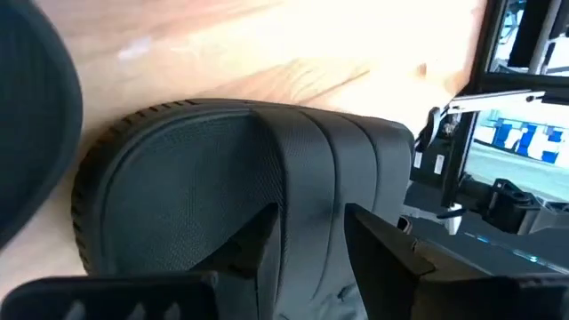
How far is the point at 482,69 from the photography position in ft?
1.64

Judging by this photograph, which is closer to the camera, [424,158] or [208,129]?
[208,129]

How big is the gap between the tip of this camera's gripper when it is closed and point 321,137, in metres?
0.03

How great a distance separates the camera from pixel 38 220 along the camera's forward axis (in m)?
0.08

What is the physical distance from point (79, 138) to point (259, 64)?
78 millimetres

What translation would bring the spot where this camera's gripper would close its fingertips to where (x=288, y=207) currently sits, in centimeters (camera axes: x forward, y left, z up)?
(0.5, 0.9, 0.1)

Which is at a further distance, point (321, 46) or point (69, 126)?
point (321, 46)

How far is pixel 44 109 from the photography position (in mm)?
73

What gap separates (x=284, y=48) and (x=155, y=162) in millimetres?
86

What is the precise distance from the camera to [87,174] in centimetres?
8.6

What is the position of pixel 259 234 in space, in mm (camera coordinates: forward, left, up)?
(78, 7, -19)

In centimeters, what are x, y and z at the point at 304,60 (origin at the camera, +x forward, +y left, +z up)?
(15.6, -1.0, 5.5)

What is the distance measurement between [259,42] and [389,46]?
0.15 m

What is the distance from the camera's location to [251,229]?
81 millimetres

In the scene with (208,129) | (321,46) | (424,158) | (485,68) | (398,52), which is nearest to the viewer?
(208,129)

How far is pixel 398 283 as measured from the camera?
6.6 centimetres

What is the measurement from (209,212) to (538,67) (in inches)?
39.51

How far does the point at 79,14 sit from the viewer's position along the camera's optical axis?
7.8 centimetres

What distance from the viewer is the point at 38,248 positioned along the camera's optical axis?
3.40 inches

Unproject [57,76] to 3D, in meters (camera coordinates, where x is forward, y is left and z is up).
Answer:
(0.073, 0.059, 0.022)

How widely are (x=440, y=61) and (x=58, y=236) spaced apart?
400 mm

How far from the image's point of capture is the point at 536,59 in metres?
0.76

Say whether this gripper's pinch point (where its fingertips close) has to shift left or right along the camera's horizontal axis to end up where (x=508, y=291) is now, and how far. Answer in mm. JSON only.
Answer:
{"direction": "right", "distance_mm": 19}

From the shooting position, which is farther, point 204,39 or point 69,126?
point 204,39

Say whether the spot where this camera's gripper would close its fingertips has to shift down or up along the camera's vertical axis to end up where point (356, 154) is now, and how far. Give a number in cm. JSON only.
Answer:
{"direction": "up", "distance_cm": 2.3}

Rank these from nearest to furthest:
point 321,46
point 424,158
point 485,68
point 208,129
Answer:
point 208,129 → point 321,46 → point 485,68 → point 424,158
